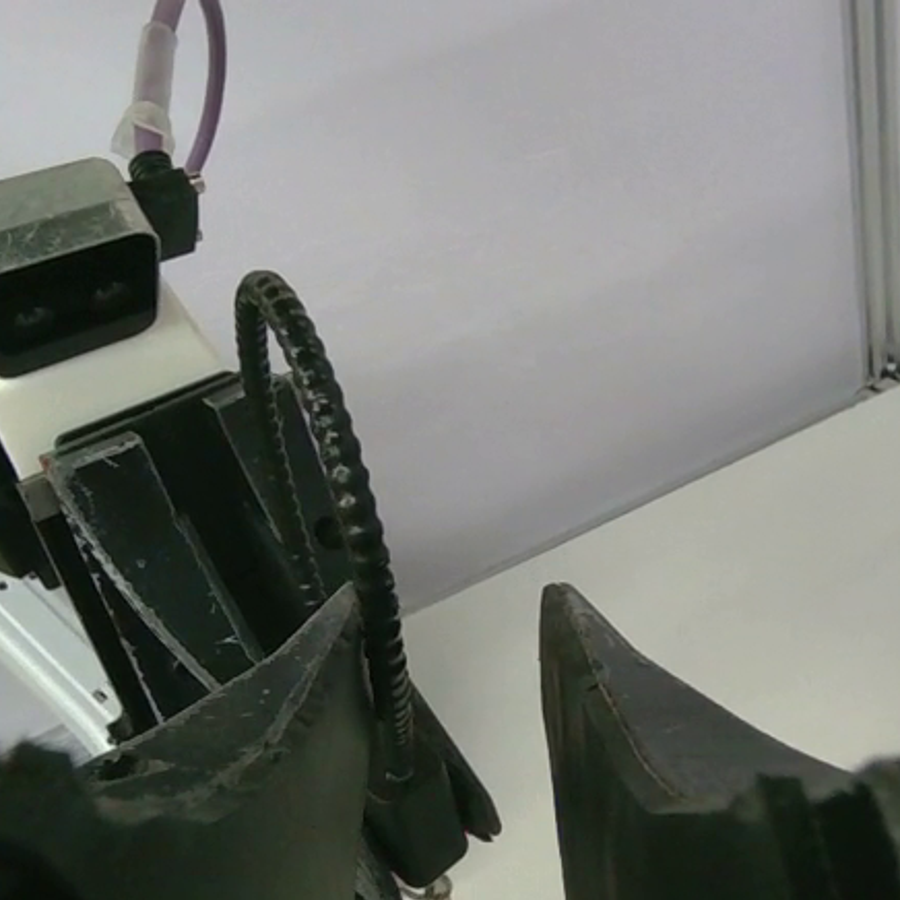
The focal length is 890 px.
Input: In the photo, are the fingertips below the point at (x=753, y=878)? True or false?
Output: False.
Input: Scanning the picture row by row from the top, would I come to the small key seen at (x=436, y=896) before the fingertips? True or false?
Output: False.
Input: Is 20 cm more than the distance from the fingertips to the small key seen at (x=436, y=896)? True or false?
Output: True.
